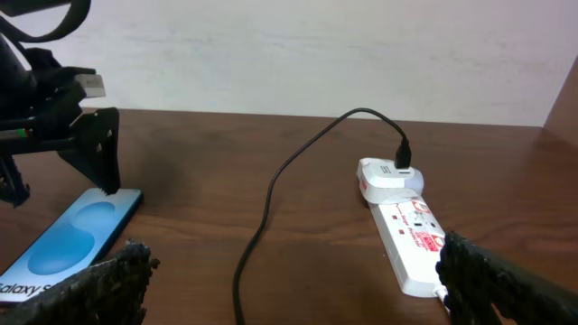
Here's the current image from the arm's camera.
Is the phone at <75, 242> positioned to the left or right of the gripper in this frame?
left
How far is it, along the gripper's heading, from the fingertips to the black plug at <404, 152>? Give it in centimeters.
around 23.7 cm
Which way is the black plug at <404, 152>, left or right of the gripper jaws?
right
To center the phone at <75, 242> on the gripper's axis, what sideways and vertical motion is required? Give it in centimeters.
left 21.4 cm / down 12.5 cm
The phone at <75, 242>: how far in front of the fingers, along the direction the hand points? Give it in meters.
around 0.159 m
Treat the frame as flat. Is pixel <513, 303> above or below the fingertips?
below
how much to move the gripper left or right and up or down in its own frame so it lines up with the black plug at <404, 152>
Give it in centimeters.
right 13.3 cm / down 5.8 cm
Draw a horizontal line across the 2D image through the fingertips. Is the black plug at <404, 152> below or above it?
above
